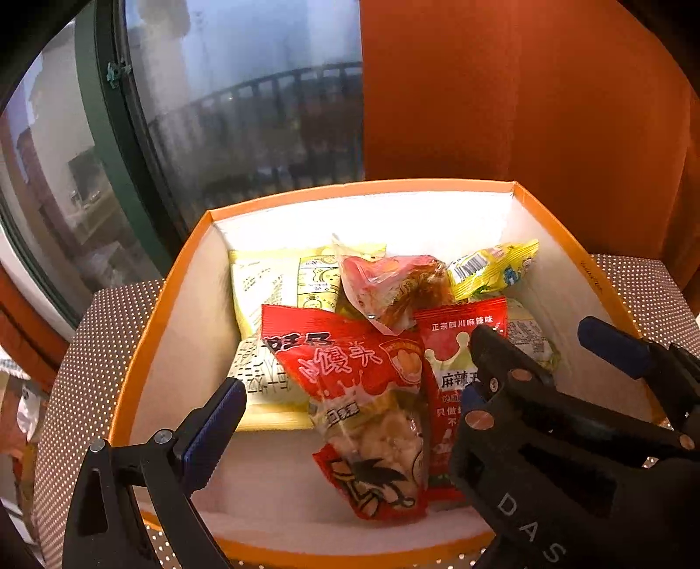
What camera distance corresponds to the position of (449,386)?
0.15m

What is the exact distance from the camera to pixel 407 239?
23.6cm

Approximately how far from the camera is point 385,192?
21.6 cm

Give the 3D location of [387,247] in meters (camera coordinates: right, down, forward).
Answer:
(0.032, -0.049, 0.241)

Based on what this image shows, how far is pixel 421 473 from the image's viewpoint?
12.5 centimetres

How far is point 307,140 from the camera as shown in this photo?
0.35 m

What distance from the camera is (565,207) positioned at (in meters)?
0.25

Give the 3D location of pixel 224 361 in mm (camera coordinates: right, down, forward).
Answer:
(-105, 49, 200)

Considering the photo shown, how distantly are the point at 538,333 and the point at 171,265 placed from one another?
1.905ft

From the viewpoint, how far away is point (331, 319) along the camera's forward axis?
17.2 centimetres

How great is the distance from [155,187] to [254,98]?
0.24 metres

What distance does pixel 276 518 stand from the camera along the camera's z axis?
14.9 centimetres

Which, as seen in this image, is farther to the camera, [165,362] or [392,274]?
[392,274]

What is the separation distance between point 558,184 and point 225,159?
480mm

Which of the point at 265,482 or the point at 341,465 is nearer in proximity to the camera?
the point at 341,465

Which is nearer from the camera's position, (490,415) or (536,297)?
(490,415)

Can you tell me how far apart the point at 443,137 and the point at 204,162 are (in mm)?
383
